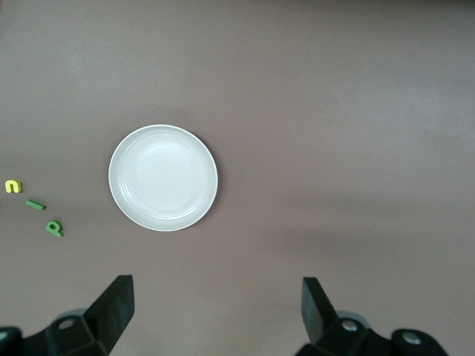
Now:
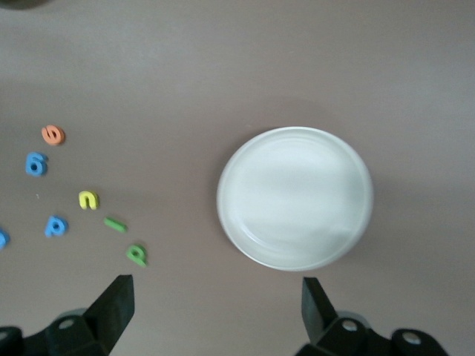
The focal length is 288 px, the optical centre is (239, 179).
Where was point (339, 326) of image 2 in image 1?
on the gripper
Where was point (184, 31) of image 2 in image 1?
[78, 60]
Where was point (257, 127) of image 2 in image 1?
[136, 127]
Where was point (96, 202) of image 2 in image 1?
[19, 188]
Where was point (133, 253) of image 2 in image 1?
[52, 227]
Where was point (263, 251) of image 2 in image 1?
[148, 219]
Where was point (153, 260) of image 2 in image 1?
[67, 232]
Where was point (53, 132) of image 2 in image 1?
out of view
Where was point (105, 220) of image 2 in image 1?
[27, 202]
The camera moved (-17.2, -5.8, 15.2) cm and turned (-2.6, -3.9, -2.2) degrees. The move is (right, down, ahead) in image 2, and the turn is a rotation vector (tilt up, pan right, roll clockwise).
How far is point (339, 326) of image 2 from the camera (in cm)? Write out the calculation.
Match in image 1: it moves with the camera, so can't triangulate
Depth ≈ 10.4 cm
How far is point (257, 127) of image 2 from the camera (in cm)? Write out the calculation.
Match in image 1: (136, 127)
Lens distortion: small
Corrected for the turn = (136, 127) rotated by (2.6, 3.9, 2.2) degrees = (159, 111)
Parallax in x = 159 − 257 = -98 px
Pixels from centre = 159 − 239 = -80 px
Depth = (focal length × move right − pixels from centre × move ahead) ÷ parallax = (288 × (-17.2) − (-80) × 15.2) ÷ (-98) = (-4953.6 − (-1216)) ÷ (-98) = -3737.6 ÷ (-98) = 38.1 cm
